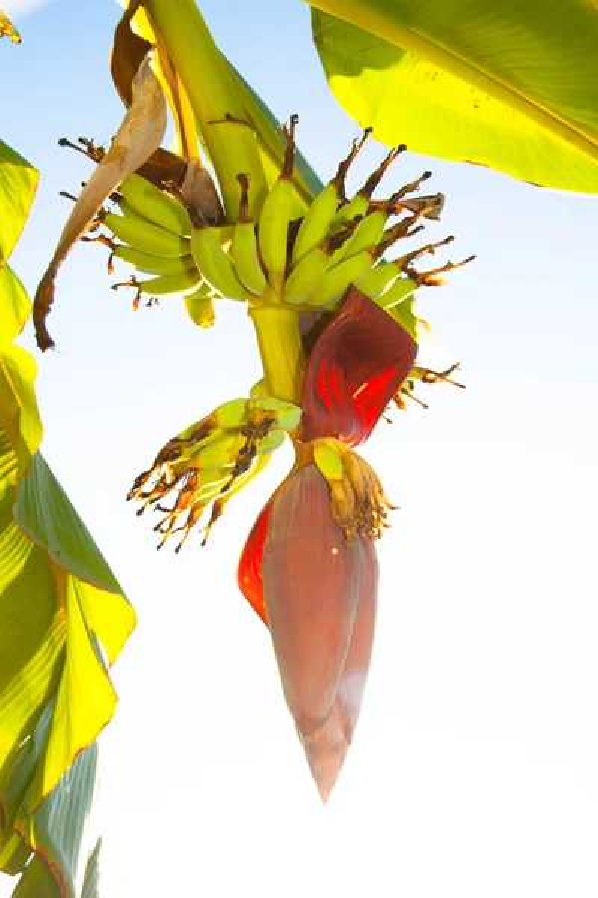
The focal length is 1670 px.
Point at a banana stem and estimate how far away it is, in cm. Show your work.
Location: (280, 350)
Edges: (269, 306), (296, 404)
Size in pixels = √((296 − 269)² + (404 − 306)²) = 102 px
True size ≈ 9.1 cm
Depth = focal length × true size / size in pixels = 1670 × 9.1 / 102 = 149.0 cm
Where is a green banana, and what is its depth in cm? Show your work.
Location: (278, 216)
Edges: (272, 289), (292, 115)
Size in pixels = √((292 − 272)² + (289 − 115)²) = 175 px
True size ≈ 15.6 cm
Depth = focal length × true size / size in pixels = 1670 × 15.6 / 175 = 148.9 cm
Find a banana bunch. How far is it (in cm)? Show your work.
Location: (272, 241)
Edges: (84, 238), (452, 238)
Size in pixels = 452 − 84 = 368 px
True size ≈ 33.1 cm
Depth = focal length × true size / size in pixels = 1670 × 33.1 / 368 = 150.2 cm
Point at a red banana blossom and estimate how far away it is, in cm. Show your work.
Location: (328, 535)
Edges: (323, 799), (355, 288)
Size in pixels = √((355 − 323)² + (799 − 288)²) = 512 px
True size ≈ 41.6 cm
Depth = focal length × true size / size in pixels = 1670 × 41.6 / 512 = 135.7 cm
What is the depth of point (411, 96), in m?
1.744
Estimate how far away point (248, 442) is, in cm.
140.9
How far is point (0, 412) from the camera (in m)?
1.530
